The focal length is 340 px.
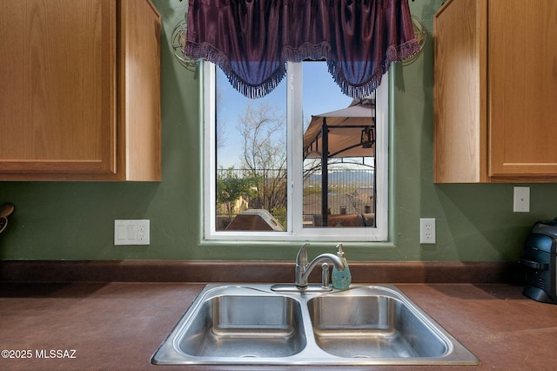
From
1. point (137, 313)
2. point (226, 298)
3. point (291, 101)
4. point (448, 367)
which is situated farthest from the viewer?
point (291, 101)

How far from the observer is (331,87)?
1.68 meters

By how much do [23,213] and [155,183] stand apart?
61cm

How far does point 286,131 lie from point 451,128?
28.2 inches

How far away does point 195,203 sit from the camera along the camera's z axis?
1.56 m

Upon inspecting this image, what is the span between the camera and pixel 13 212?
5.06 feet

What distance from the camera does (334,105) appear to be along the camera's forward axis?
1688 millimetres

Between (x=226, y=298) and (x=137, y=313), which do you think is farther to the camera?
(x=226, y=298)

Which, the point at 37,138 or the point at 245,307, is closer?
the point at 37,138

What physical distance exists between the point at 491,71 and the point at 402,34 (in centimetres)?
42

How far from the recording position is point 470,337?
997mm

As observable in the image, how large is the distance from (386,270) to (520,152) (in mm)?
689

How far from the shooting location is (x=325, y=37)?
1448mm

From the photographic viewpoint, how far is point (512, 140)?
1176mm

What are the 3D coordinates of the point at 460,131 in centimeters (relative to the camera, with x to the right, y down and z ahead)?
(70, -20, 131)

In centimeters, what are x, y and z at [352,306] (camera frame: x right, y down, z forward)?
(30, 49, 140)

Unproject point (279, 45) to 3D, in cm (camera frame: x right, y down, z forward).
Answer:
(1, -61, 149)

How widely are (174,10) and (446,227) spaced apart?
158 centimetres

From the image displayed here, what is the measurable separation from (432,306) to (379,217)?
1.61 ft

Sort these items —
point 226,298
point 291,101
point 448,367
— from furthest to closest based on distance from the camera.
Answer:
point 291,101 → point 226,298 → point 448,367

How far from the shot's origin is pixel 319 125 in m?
1.69

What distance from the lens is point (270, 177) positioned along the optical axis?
1.69 m

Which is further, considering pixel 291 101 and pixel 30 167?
pixel 291 101
